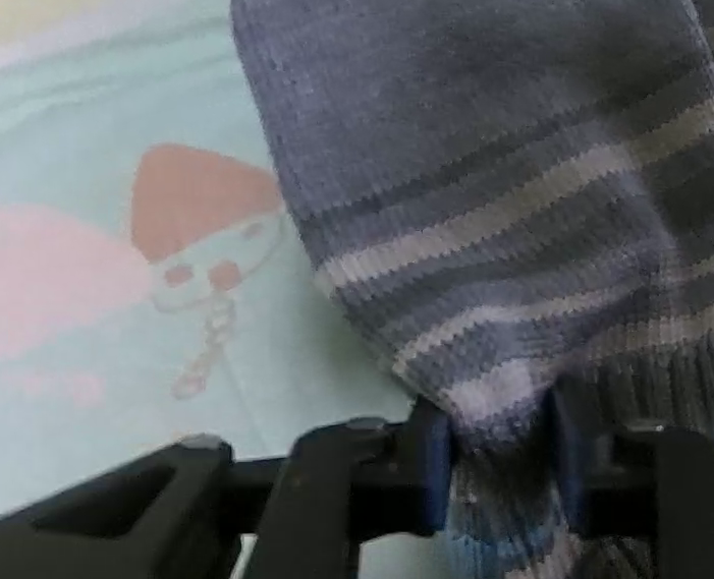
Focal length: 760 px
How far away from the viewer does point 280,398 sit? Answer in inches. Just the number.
7
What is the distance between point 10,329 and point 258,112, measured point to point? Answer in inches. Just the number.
4
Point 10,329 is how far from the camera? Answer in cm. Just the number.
21
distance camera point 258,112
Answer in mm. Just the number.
189
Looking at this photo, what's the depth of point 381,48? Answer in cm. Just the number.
19
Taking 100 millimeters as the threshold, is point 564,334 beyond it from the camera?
yes
